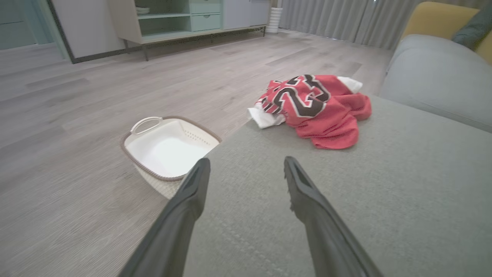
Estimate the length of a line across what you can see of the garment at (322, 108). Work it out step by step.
Physical size ≈ 15.2 cm
Edge pixels: (267, 89), (357, 121)
Size in the image = √((357 − 267)² + (121 − 89)²) = 96 px
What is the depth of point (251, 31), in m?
3.044
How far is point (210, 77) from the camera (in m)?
1.441
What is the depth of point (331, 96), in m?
0.275
